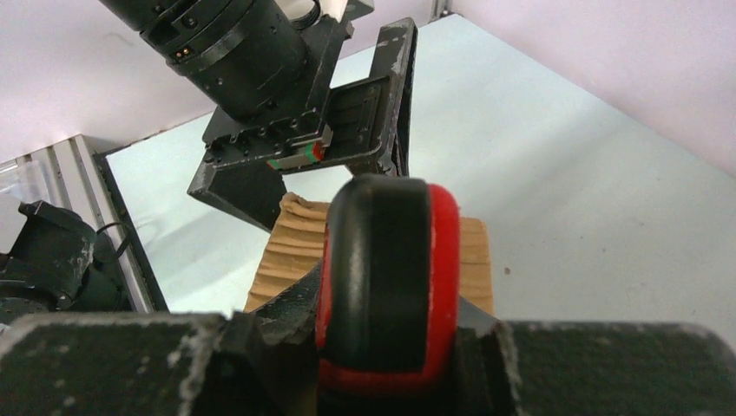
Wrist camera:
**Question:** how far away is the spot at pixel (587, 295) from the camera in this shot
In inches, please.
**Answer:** 16.5 in

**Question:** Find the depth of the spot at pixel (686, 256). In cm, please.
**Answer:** 44.7 cm

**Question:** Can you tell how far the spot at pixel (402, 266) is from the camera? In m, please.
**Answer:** 0.063 m

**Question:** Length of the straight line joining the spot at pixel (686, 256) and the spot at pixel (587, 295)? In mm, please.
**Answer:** 147 mm

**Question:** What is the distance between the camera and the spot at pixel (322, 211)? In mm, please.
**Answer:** 240 mm

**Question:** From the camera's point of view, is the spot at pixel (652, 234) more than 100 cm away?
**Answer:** no

